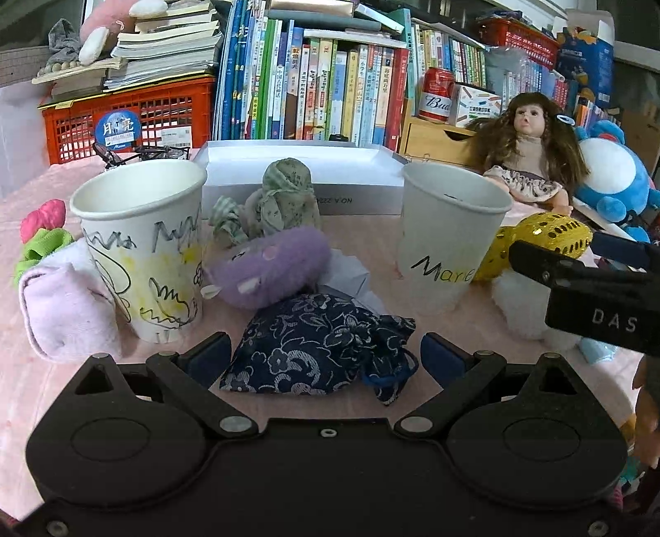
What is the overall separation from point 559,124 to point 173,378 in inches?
25.63

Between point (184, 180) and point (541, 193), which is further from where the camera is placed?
point (541, 193)

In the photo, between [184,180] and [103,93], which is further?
[103,93]

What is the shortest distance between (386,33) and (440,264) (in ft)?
1.777

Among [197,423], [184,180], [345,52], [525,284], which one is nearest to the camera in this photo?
[197,423]

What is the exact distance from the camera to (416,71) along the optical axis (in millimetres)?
553

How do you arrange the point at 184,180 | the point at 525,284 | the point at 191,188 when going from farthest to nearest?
the point at 525,284 > the point at 184,180 > the point at 191,188

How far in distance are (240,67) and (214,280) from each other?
0.458 meters

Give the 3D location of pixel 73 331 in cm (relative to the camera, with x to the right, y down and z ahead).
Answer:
(-12.6, 3.5, 11.0)

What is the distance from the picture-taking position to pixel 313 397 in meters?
0.145

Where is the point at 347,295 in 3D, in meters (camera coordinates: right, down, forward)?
(0.012, 0.022, 0.188)

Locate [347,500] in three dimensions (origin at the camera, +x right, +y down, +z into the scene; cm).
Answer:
(0.3, 4.0, 3.9)

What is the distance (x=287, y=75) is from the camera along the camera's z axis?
19.51 inches

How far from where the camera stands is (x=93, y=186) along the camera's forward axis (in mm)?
132

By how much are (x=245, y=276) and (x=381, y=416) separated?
0.327 ft

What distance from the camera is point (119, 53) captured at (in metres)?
0.350

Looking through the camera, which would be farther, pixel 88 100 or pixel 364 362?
pixel 88 100

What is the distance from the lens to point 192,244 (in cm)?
14.6

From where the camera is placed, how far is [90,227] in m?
0.107

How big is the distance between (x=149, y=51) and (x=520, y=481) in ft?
2.028

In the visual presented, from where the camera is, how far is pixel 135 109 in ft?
1.404

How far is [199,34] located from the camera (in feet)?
1.237

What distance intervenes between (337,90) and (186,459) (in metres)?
0.628
